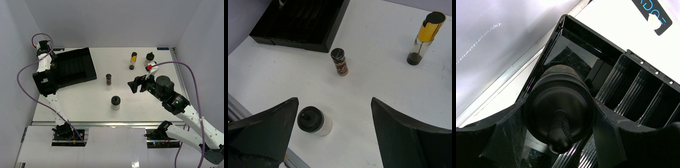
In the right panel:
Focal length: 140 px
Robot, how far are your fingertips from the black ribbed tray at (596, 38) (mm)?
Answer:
Approximately 98 mm.
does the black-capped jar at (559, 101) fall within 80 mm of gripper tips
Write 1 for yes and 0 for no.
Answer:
1
